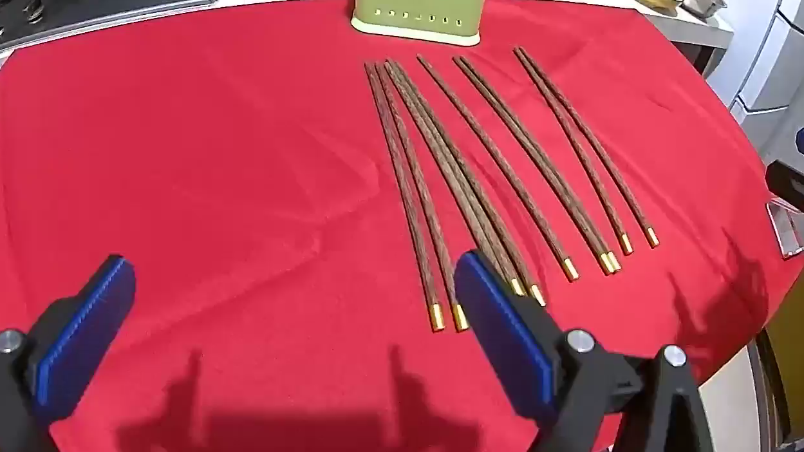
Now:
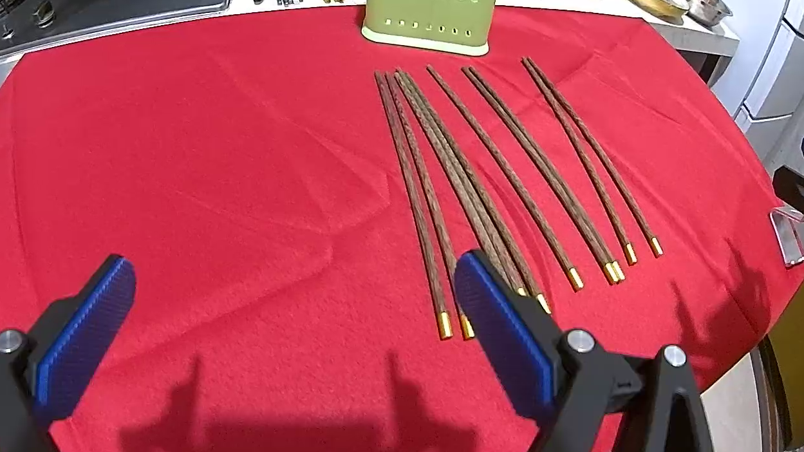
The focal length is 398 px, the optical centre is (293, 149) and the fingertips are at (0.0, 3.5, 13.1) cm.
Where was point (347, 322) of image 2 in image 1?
[336, 314]
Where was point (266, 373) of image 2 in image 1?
[254, 366]
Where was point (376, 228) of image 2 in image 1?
[364, 218]
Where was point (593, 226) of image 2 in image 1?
[587, 216]
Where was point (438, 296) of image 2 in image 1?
[429, 287]
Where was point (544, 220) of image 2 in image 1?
[538, 210]
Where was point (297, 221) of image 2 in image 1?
[285, 212]
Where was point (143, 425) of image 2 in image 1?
[139, 422]
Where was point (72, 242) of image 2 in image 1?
[61, 238]
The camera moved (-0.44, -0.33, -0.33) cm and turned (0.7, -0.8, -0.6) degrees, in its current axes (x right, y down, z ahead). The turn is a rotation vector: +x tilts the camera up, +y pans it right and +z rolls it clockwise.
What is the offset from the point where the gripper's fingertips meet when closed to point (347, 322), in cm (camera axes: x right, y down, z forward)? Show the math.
In image 1: (336, 314)
Lens distortion: small
With the camera's turn undone = (336, 314) rotated by (-0.7, 0.8, 0.6) degrees = (340, 320)
Shift in x = 340 - 347 = -7 px, too small to triangulate
Estimated depth ≈ 21.5 cm
Right of the camera ≈ 3.1 cm
Down from the camera ≈ 10.1 cm
Offset = (right, down, depth) - fingertips = (3.1, 10.1, 21.5) - (0.0, 3.5, 13.1) = (3.1, 6.6, 8.4) cm
Between the fingers? no
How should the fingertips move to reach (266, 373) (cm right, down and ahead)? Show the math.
In image 1: (254, 366)
Lens distortion: too large to triangulate
Estimated depth ≈ 19.7 cm
Right of the camera ≈ -1.5 cm
Down from the camera ≈ 12.5 cm
Offset = (right, down, depth) - fingertips = (-1.5, 12.5, 19.7) - (0.0, 3.5, 13.1) = (-1.5, 9.0, 6.6) cm
Between the fingers? no
